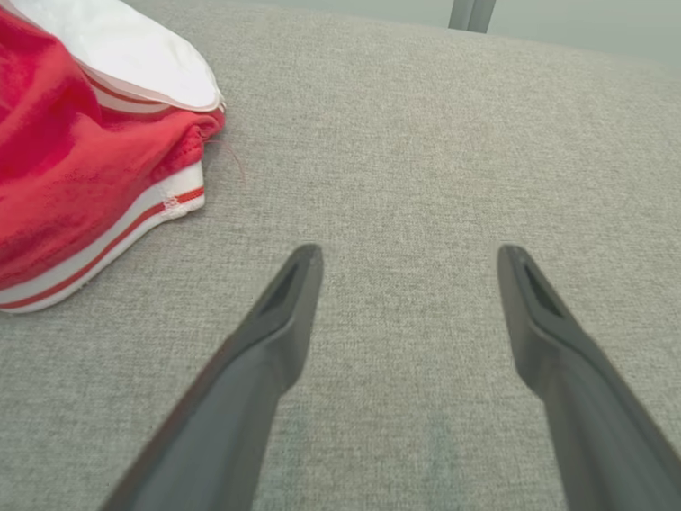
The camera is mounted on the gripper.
**What's the range from the camera to point x=417, y=313?
1: 0.263 m 2: 0.171 m 3: 0.405 m**
2: 0.171 m

**Range to point x=589, y=111?
1: 0.279 m 2: 0.563 m 3: 1.136 m**
1: 0.279 m

**Point x=358, y=62 and point x=280, y=501: which is further from the camera?
1: point x=280, y=501 2: point x=358, y=62**
2: point x=358, y=62

